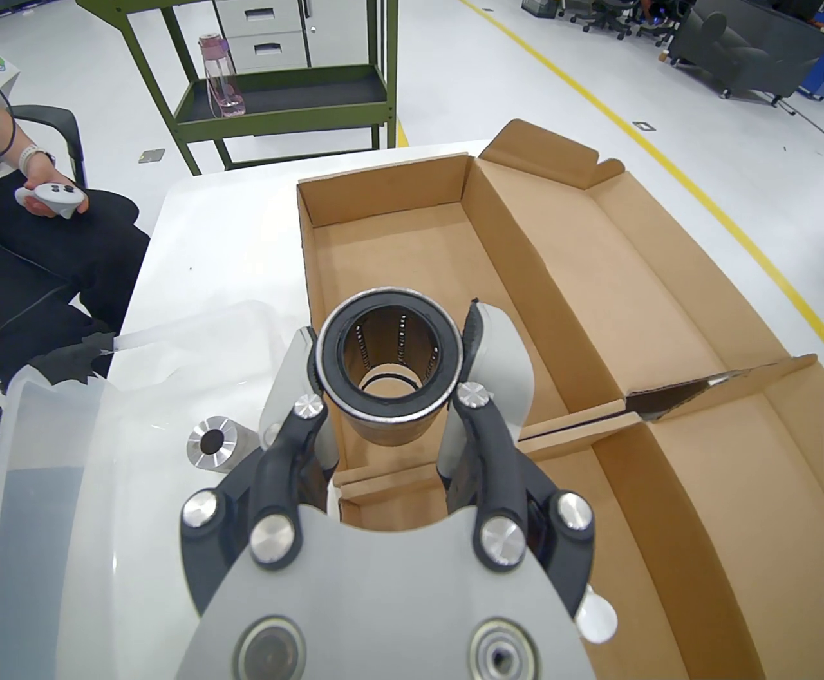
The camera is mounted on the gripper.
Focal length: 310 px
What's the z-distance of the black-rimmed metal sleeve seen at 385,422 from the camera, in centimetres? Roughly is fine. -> 10 centimetres
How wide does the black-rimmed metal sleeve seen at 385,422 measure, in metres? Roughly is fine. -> 0.05 metres
